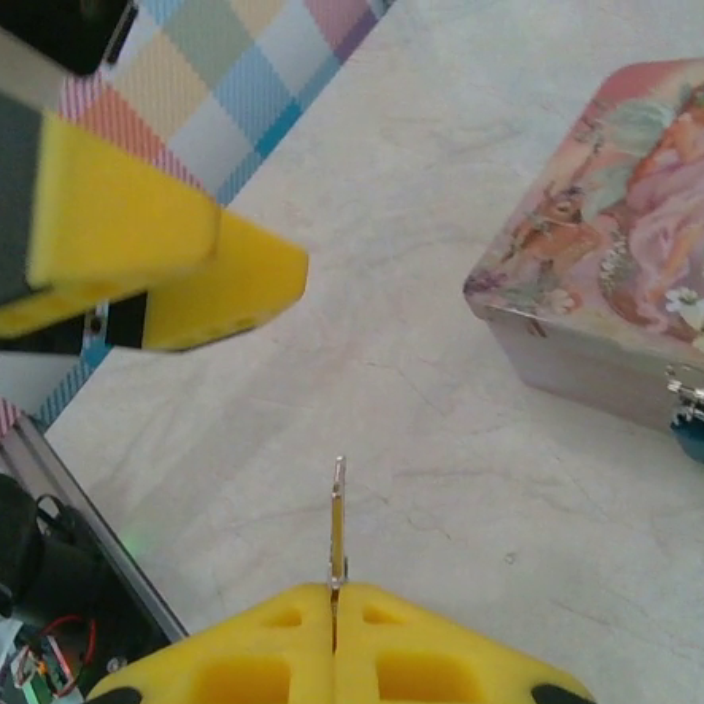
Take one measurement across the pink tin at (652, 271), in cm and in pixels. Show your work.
Physical span ≈ 20.1 cm
Endpoints: (652, 64), (652, 425)
Apparent span = 425 − 64 = 361 px
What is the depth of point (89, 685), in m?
0.43
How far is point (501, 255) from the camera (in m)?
0.33
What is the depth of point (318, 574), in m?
0.39
